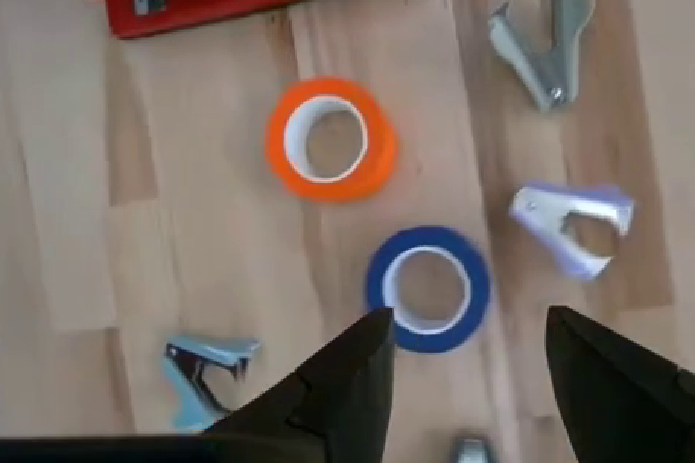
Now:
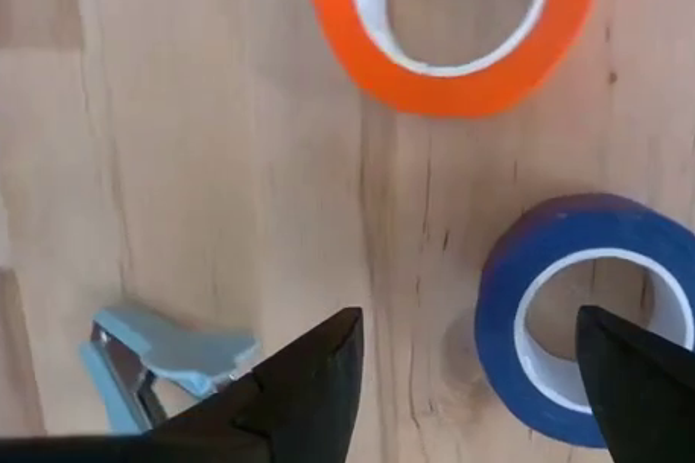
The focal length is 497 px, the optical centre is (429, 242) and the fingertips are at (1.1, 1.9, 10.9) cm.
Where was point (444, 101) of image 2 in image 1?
[334, 194]
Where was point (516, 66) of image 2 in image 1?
[361, 171]
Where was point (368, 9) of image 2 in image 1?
[294, 157]
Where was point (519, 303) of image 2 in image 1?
[383, 282]
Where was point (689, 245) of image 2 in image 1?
[462, 240]
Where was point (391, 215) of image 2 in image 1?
[323, 258]
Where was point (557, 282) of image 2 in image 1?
[402, 269]
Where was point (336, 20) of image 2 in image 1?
[280, 164]
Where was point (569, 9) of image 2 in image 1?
[378, 143]
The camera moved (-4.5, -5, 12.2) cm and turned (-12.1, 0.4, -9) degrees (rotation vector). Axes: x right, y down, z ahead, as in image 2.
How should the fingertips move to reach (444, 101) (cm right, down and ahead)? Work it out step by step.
Match in image 1: (334, 194)
Lens distortion: small
With the camera's turn undone = (334, 194) rotated by (12.1, -0.4, 9) degrees = (343, 69)
Parallax in x = 343 - 444 = -101 px
Pixels from centre = 343 - 429 = -86 px
Depth = (focal length * move right - pixels from centre * move ahead) / parallax = (497 * (-4.5) - (-86) * 12.2) / (-101) = (-2236.5 - (-1049.2)) / (-101) = -1187.3 / (-101) = 11.8 cm
Right of the camera = (x - centre x) * depth / focal length = (444 - 429) * 11.8 / 497 = 0.4 cm
Down from the camera = (y - centre y) * depth / focal length = (101 - 242) * 11.8 / 497 = -3.3 cm
Offset = (right, down, depth) - fingertips = (0.4, -3.3, 11.8) - (1.1, 1.9, 10.9) = (-0.7, -5.2, 0.9) cm
Is that point where the fingertips would close? no
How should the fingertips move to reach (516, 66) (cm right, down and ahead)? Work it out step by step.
Match in image 1: (361, 171)
Lens distortion: small
With the camera's turn undone = (361, 171) rotated by (12.1, -0.4, 9) degrees = (375, 48)
Parallax in x = 375 - 516 = -141 px
Pixels from centre = 375 - 429 = -54 px
Depth = (focal length * move right - pixels from centre * move ahead) / parallax = (497 * (-4.5) - (-54) * 12.2) / (-141) = (-2236.5 - (-658.8)) / (-141) = -1577.7 / (-141) = 11.2 cm
Right of the camera = (x - centre x) * depth / focal length = (516 - 429) * 11.2 / 497 = 2.0 cm
Down from the camera = (y - centre y) * depth / focal length = (66 - 242) * 11.2 / 497 = -4.0 cm
Offset = (right, down, depth) - fingertips = (2.0, -4.0, 11.2) - (1.1, 1.9, 10.9) = (0.9, -5.9, 0.3) cm
Is that point where the fingertips would close? no
